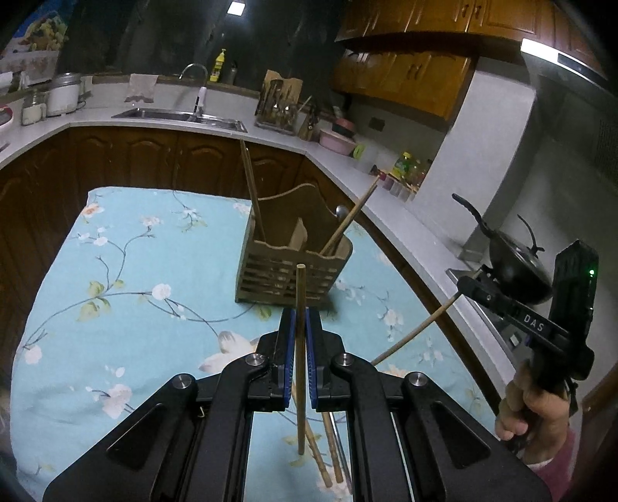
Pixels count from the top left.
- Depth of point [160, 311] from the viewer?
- Approximately 11.3 in.
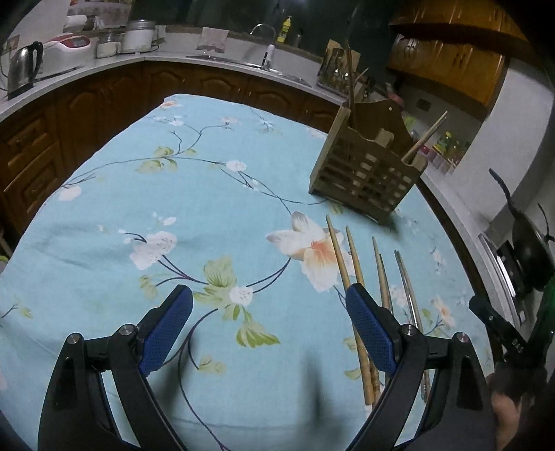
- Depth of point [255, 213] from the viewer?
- Approximately 9.7 in.
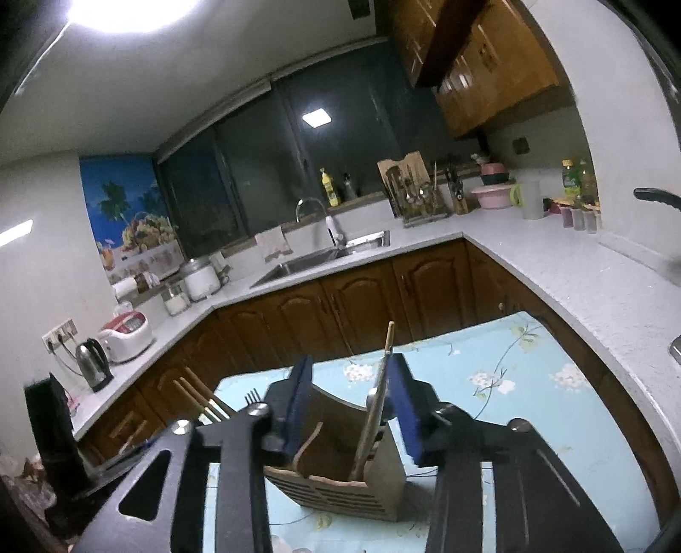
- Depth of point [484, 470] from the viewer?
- Approximately 9.0 in.
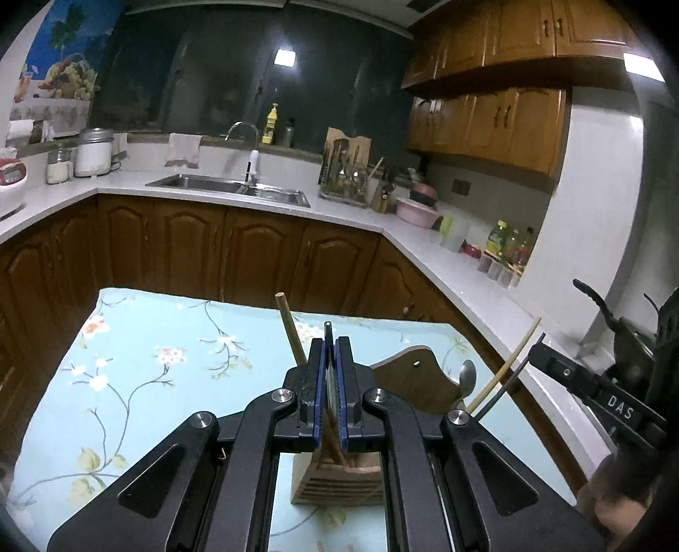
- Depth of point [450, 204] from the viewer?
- Approximately 58.9 in.
